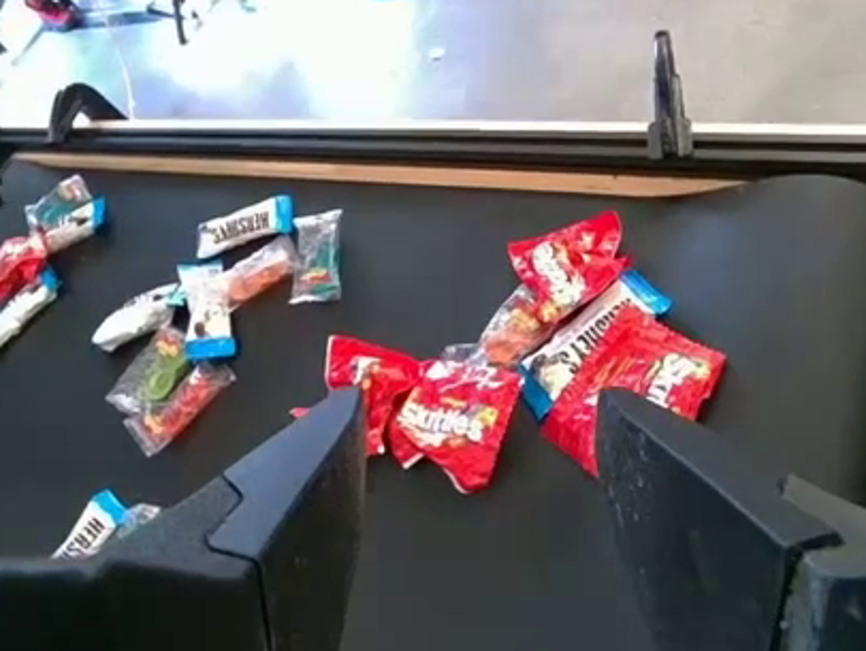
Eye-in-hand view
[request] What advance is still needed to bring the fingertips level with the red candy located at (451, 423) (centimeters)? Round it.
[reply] 23
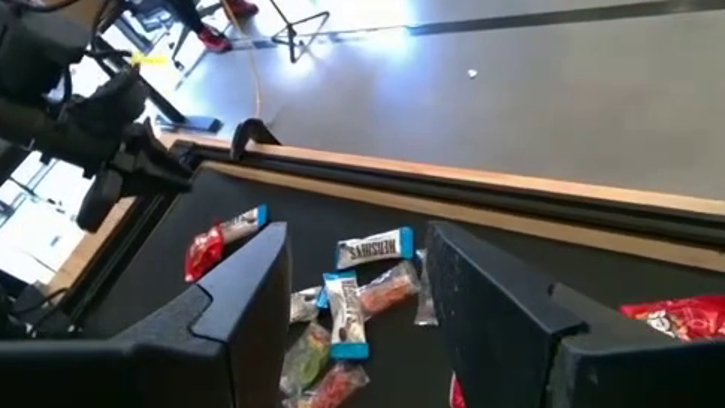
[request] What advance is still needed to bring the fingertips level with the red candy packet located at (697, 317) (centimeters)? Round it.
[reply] 16
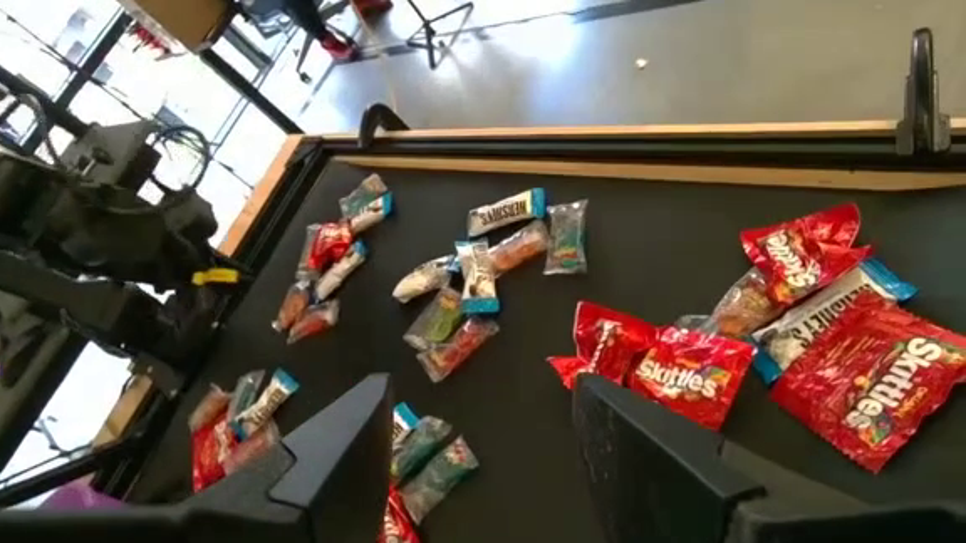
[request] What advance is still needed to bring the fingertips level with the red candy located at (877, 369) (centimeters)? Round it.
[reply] 17
